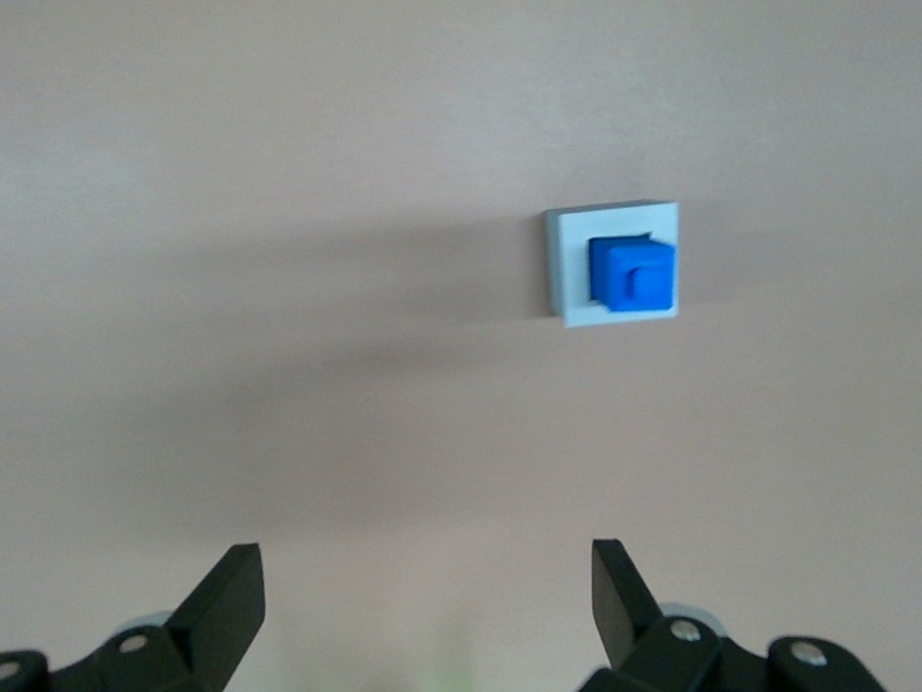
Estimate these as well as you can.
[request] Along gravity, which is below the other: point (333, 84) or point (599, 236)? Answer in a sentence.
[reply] It's point (333, 84).
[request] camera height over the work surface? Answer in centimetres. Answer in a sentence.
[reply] It's 51.2 centimetres up.
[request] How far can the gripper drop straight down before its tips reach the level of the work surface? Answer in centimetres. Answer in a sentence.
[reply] The tips are 37.9 centimetres up.
